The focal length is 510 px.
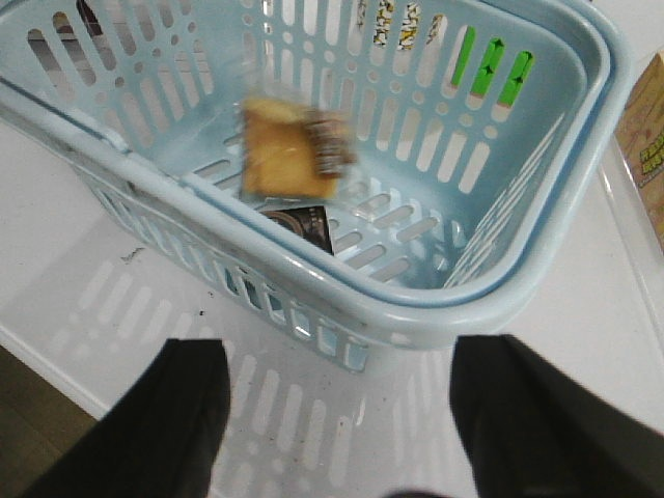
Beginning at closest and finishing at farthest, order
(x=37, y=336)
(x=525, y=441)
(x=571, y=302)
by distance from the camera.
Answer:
(x=525, y=441), (x=37, y=336), (x=571, y=302)

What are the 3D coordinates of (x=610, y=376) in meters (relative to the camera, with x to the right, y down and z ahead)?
(0.200, 0.099, 0.365)

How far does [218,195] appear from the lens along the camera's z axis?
0.663 feet

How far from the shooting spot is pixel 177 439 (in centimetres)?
7.8

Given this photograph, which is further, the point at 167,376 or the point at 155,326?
the point at 155,326

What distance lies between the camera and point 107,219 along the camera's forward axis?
1.353 feet

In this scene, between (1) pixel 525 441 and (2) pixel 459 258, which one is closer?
(1) pixel 525 441

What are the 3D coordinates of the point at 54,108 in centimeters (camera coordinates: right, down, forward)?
(-12.2, -5.7, 22.9)

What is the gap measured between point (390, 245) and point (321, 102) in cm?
13.5

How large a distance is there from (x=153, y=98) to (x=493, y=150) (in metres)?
0.290

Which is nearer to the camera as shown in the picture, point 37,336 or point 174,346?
point 174,346

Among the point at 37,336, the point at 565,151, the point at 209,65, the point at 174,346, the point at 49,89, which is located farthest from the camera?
the point at 209,65

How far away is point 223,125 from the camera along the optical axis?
46.3 cm

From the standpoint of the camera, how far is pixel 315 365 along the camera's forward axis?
359 mm

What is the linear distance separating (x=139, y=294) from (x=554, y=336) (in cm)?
30.8

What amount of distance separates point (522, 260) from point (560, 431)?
122 millimetres

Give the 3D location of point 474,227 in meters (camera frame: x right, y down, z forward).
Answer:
(0.115, -0.007, 0.403)

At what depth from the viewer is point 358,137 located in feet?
1.428

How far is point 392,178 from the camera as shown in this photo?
0.438 m

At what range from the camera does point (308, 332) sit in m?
0.331

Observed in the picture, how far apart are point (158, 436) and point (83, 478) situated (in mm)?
12

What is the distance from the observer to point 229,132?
0.459 m

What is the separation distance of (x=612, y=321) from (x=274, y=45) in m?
0.338
